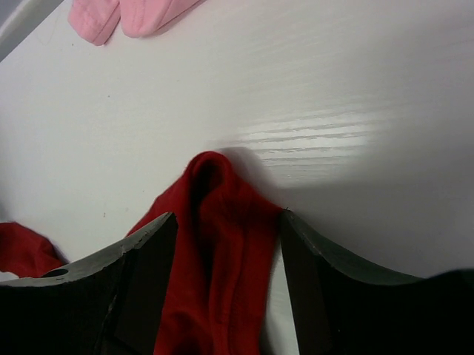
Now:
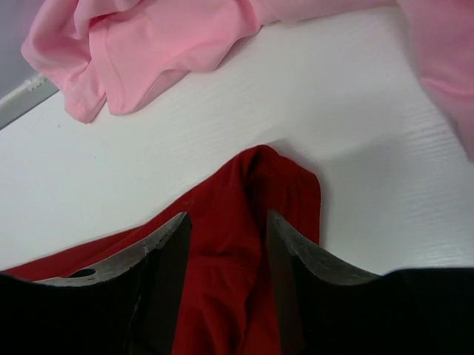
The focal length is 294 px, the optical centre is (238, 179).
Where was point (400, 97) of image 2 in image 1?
out of view
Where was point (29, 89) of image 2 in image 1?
out of view
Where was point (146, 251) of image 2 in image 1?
on the gripper
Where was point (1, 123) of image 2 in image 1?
[21, 33]
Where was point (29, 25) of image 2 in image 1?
out of view
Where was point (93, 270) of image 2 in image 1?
on the gripper
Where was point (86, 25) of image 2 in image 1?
out of view
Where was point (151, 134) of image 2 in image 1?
[176, 73]
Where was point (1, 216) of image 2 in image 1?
[27, 144]
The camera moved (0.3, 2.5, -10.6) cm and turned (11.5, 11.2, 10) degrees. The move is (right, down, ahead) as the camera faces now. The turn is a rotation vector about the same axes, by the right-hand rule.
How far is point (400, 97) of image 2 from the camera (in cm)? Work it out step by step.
Same point in image 1: out of view, so can't triangulate
Depth ~ 19.0 cm
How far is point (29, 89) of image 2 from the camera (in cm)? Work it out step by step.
Same point in image 1: out of view, so can't triangulate
Depth ~ 35.6 cm
